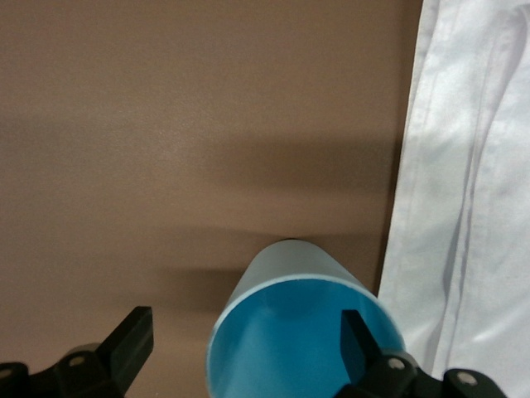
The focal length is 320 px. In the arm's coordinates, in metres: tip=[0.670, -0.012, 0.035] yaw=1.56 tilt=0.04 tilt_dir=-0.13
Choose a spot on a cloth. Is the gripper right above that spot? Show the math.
Cloth: at (455, 290)
Spot straight below the gripper: (250, 299)
Gap right in the image ≈ 0.127 m
Gap up in the image ≈ 0.001 m
Image right, in the arm's axes = (cos(yaw), sin(yaw)) = (cos(1.56), sin(1.56)) = (0.011, 1.000)
Image up, in the arm's axes = (-sin(yaw), cos(yaw)) = (-1.000, 0.011)
Move = gap right × image right + gap up × image up = 0.127 × (0.011, 1.000) + 0.001 × (-1.000, 0.011) = (0.000, 0.127) m
New position = tip + move = (0.670, -0.012) + (0.000, 0.127) = (0.670, 0.115) m
Distance to move = √(0.000² + 0.127²) = 0.127 m
Lined up (within 0.02 m)? 0.127 ≥ 0.02, so no
